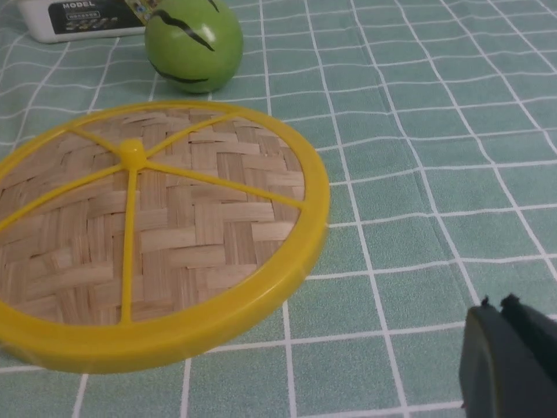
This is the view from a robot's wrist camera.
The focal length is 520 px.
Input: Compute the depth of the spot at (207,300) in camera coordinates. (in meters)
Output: 0.256 m
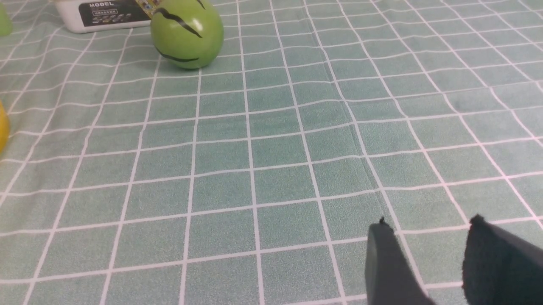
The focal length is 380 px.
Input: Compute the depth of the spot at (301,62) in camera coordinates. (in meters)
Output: 0.390 m
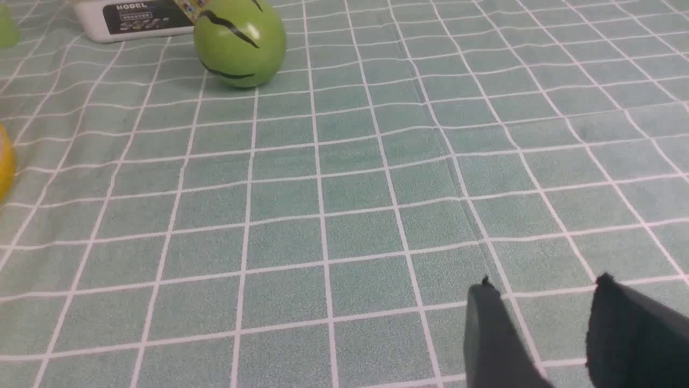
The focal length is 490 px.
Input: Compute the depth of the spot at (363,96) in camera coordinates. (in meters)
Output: 0.373 m
